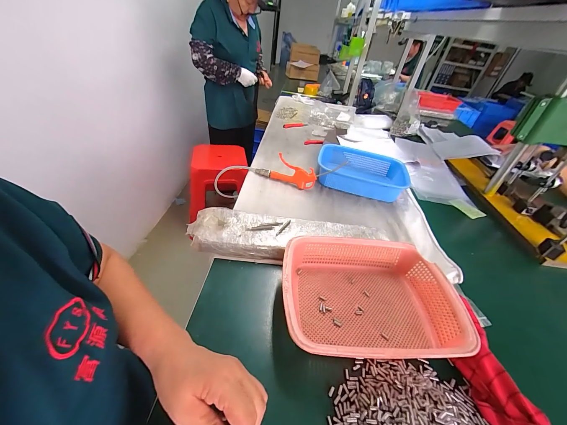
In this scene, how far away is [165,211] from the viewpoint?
159.8cm

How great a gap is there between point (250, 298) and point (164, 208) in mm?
1383

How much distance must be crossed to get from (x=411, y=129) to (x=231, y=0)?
1022 mm

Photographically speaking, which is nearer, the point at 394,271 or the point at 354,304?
the point at 354,304

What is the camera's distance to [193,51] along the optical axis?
110.2 cm

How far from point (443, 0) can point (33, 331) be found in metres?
0.940

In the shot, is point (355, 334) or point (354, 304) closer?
point (355, 334)

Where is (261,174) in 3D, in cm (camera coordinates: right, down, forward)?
(-6.9, -12.2, 76.4)

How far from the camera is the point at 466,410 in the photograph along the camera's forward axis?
342 mm

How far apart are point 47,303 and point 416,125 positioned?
141.0 centimetres

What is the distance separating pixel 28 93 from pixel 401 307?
6.191 feet

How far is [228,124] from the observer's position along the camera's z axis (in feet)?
4.714

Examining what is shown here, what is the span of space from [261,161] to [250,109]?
2.440 ft

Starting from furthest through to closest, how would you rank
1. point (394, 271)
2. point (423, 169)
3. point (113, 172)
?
point (113, 172) → point (423, 169) → point (394, 271)

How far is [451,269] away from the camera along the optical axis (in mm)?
534

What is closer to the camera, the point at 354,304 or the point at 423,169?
the point at 354,304

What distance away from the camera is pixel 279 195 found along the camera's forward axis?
2.278ft

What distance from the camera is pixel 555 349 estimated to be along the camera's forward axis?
528 millimetres

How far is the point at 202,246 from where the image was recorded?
48.5 centimetres

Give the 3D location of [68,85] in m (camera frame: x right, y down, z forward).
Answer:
(-1.118, -0.663, 1.243)

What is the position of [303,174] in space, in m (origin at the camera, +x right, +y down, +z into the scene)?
(0.060, -0.116, 0.725)

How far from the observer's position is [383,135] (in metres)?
1.162

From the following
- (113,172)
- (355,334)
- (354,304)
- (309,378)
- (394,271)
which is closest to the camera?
(309,378)
